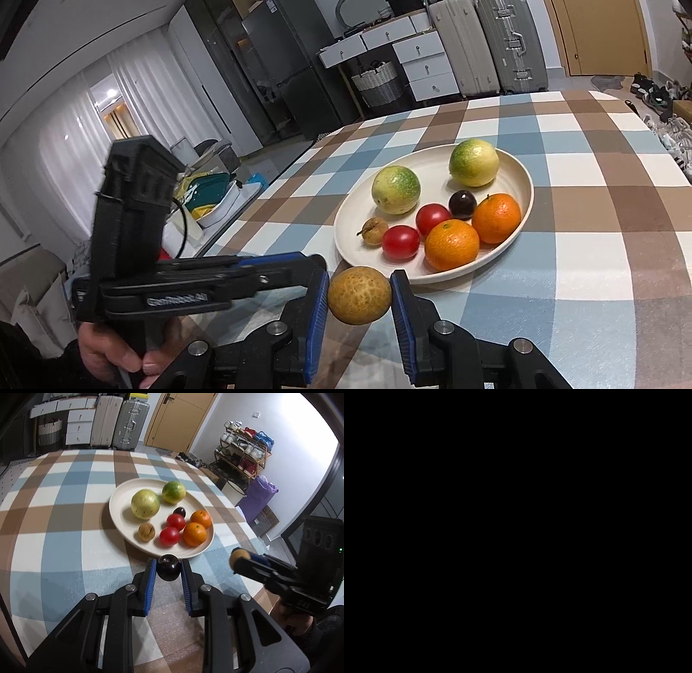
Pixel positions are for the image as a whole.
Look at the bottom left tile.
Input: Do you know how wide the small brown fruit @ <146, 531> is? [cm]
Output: 2.7cm
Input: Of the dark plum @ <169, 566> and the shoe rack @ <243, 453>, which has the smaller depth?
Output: the dark plum
